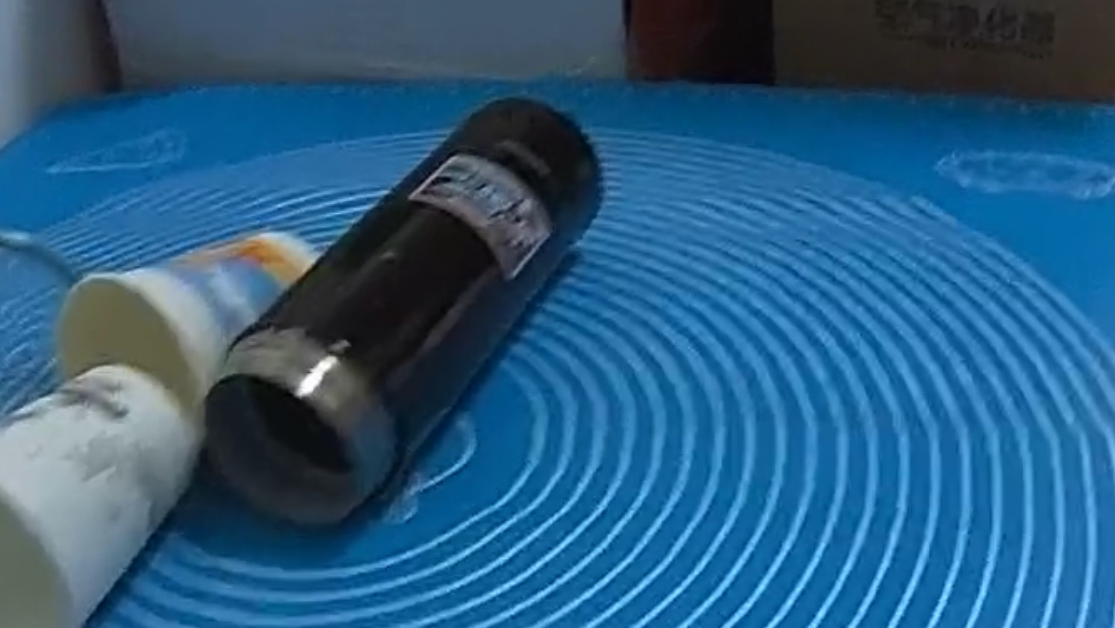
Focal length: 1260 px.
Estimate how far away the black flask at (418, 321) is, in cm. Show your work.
True size ≈ 6.8 cm
Endpoints: (329, 246), (484, 377)
Apparent size = √((484 − 329)² + (377 − 246)²) = 203 px
Depth = focal length × true size ÷ apparent size = 1260 × 6.8 ÷ 203 = 42.2 cm
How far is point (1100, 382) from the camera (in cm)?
42.8
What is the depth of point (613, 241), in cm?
54.2
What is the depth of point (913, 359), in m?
0.449
